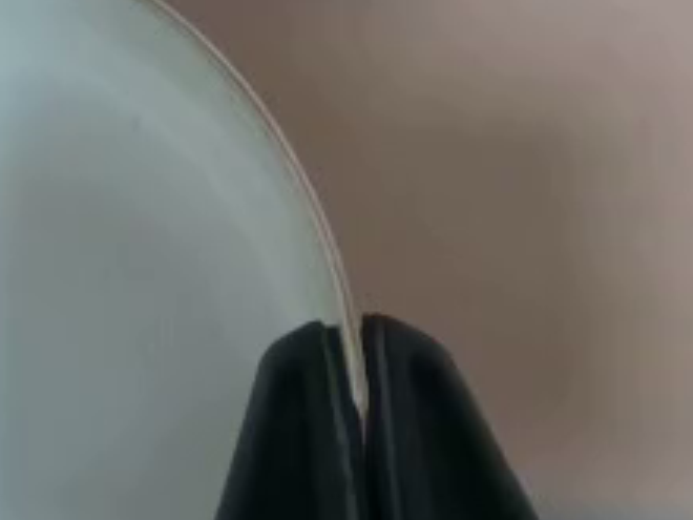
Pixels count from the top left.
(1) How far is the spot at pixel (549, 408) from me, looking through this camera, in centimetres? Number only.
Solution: 16.0
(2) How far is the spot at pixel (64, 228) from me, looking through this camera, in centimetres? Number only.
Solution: 17.2
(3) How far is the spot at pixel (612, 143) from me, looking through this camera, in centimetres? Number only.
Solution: 16.7
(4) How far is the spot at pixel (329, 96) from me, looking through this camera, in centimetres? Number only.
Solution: 17.8
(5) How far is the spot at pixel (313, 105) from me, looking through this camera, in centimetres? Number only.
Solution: 17.8
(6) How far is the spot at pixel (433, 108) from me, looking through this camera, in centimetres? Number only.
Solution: 17.4
